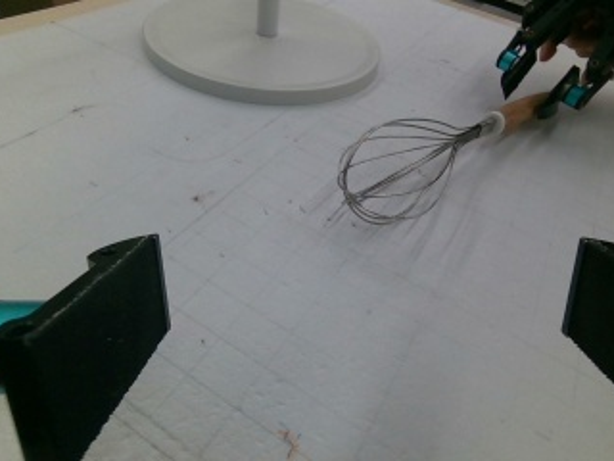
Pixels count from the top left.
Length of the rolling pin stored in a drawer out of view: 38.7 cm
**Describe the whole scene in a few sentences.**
A wire whisk with a wooden handle lies on a scuffed white surface marked with faint lines, and black and teal gripper fingers are at its handle end. A round, pale base with a post rising from it stands at the top of the view. Two dark gripper jaws show at the left and right edges.

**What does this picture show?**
It shows a whisk lying on a marked white surface, with robotic gripper fingers at its handle and another gripper's jaws in the foreground.

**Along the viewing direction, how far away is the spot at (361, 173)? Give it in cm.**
26.9 cm

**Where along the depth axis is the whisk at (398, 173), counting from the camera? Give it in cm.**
27.4 cm

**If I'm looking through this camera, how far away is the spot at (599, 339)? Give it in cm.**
7.9 cm

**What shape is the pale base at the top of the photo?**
It is a round, flat disc.

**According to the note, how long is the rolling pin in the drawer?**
The rolling pin is 38.7 cm long.

